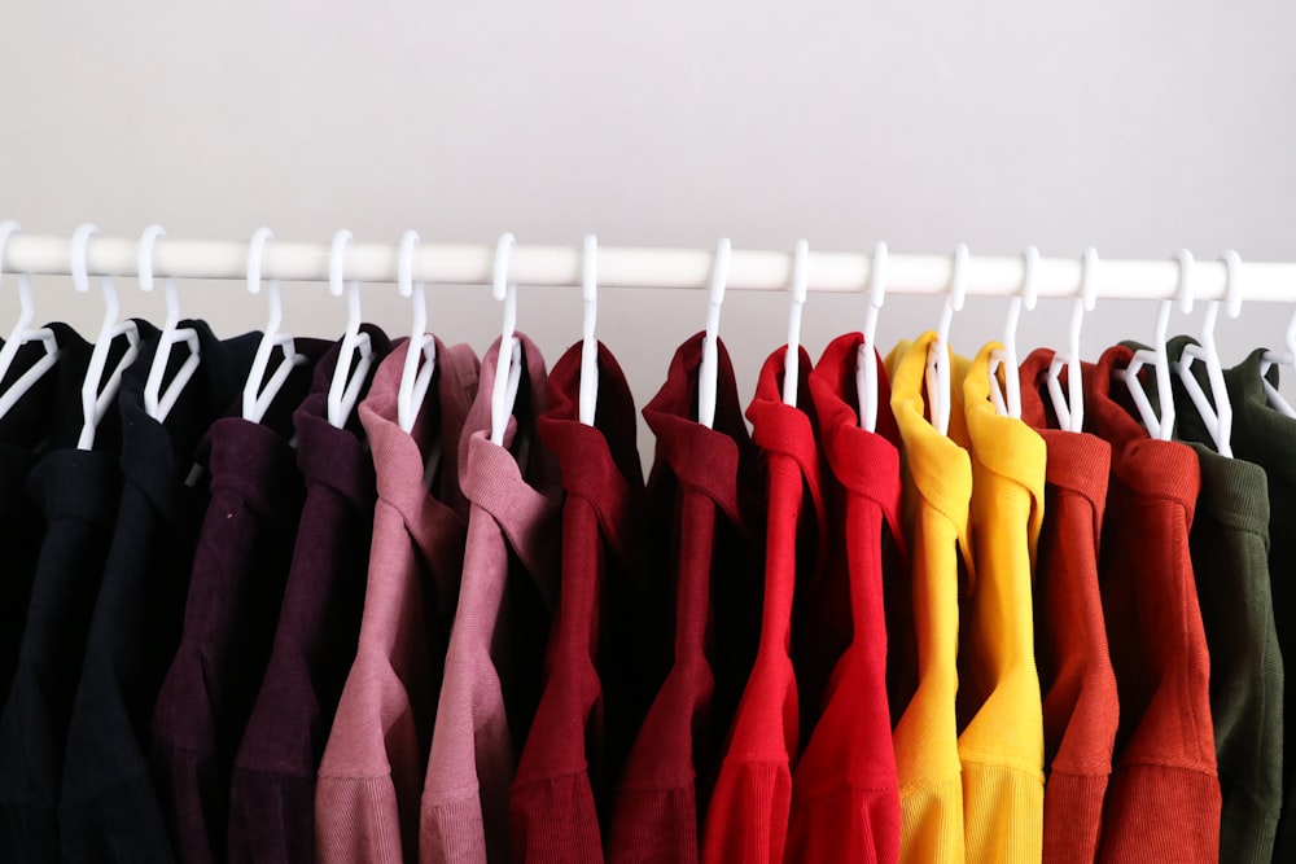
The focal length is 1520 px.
camera to the hanger hook located at 589,332 distance pls
I need it in centimeters. Roughly is fine.
around 105 cm

What's the z-distance of the white plastic hanger located at 103,342 from the camera (centimeters)? Roughly is fine.
around 108 cm

What's the distance from my viewpoint to point 516,263 (centimeters)? Roughly is fine.
around 104 cm

Give the depth of point 1195,740 relative to the camera. I need it in centimeters. Roughly is fine.
around 93 cm

So how far is the white plastic hanger located at 103,342 from the hanger hook located at 589,332 (centimeters)? Roughly is fine.
around 34 cm

I'm wondering how far point 1231,511 is from point 1195,740. I need it in centimeters. Roughly is fine.
around 15 cm

